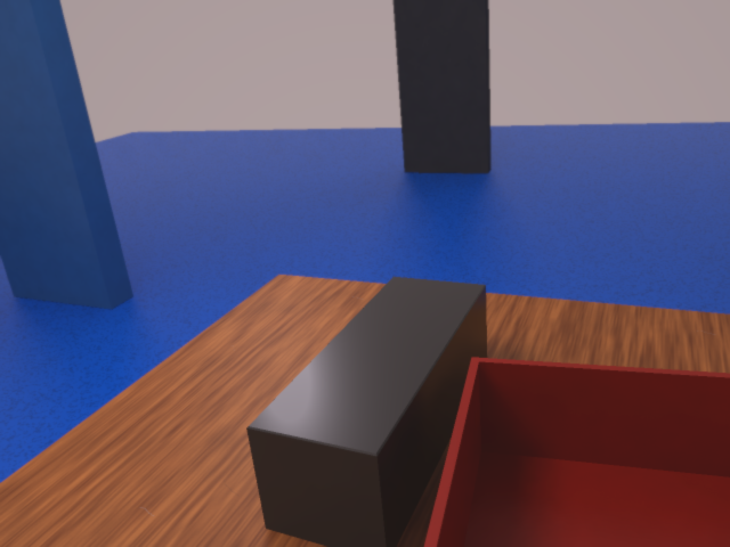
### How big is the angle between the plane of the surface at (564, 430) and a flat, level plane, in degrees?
90

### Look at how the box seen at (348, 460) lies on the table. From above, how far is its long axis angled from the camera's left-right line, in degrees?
66

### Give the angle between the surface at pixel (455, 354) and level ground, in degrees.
90

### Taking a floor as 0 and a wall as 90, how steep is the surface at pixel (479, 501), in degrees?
1

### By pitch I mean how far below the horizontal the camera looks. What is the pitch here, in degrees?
22

